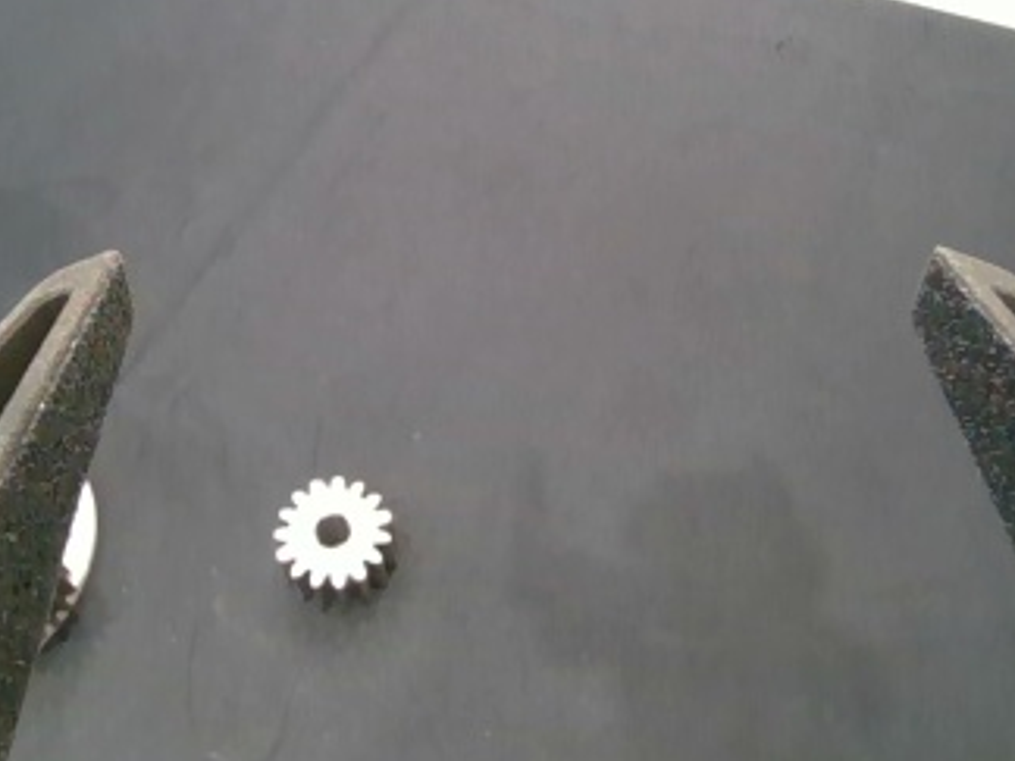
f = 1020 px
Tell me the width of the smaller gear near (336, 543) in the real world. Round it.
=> Roughly 5 centimetres
